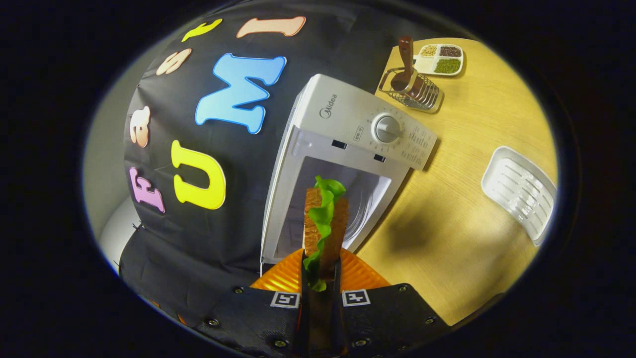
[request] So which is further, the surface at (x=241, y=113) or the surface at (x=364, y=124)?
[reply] the surface at (x=241, y=113)
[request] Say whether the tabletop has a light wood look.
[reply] Yes, the tabletop has a light wood look.
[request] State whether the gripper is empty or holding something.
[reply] The gripper is holding something brown with a wavy green leafy piece.
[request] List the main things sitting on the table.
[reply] There is a white microwave, a white divided dish with small portions of food, a wire holder with something brown in it, and a white slotted tray.
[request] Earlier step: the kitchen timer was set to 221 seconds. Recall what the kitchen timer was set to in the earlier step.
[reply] 221 seconds
